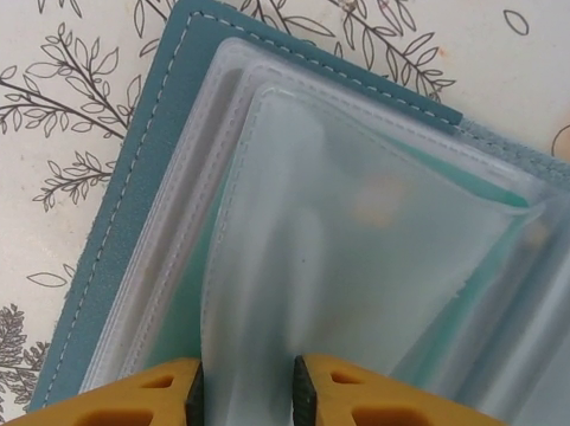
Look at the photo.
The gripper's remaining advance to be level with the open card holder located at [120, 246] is 2.0 centimetres.
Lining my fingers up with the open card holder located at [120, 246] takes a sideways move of 2.9 centimetres left.
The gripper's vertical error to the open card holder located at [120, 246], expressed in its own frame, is 1.9 centimetres up.
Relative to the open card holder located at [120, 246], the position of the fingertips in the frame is lower.
